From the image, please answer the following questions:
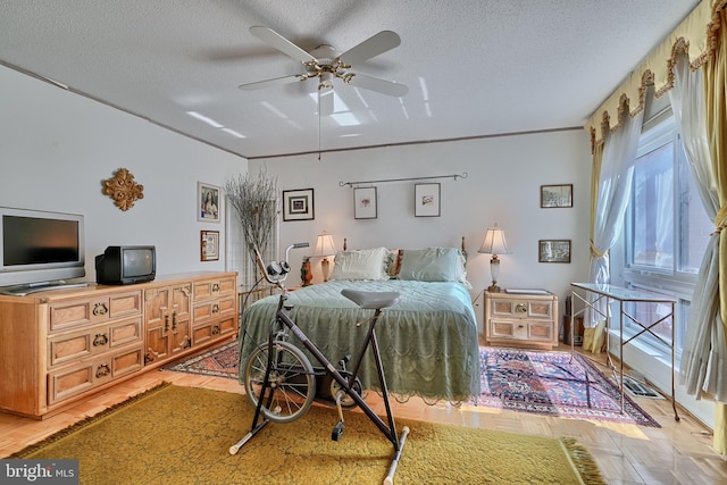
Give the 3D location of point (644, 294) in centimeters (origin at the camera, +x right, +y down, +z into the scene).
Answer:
(201, 37, 227)

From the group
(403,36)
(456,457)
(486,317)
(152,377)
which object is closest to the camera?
(456,457)

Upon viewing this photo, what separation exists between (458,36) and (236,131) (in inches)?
111

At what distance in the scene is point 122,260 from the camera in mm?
2709

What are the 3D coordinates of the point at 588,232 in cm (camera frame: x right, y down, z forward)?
(267, -12, 376)

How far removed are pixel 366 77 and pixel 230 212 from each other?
3370 mm

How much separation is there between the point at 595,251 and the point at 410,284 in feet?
6.61

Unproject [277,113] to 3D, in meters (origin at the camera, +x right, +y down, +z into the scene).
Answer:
(-0.90, -1.36, 3.33)

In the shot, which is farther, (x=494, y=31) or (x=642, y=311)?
(x=642, y=311)

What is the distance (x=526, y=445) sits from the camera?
183 cm

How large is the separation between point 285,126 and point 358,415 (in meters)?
3.11

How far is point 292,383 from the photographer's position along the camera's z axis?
2.00m

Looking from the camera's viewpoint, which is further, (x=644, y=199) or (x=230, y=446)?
(x=644, y=199)

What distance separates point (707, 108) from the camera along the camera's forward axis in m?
1.76

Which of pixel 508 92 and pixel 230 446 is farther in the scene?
pixel 508 92

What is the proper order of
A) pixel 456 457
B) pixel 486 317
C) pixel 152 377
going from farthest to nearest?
pixel 486 317 > pixel 152 377 > pixel 456 457

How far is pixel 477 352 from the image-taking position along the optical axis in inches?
79.8

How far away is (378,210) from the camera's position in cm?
450

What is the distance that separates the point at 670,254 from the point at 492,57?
7.08 ft

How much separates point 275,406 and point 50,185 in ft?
8.55

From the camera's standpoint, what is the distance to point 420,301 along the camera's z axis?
7.49 feet

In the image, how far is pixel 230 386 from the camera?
265 centimetres

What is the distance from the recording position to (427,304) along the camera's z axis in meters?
2.19
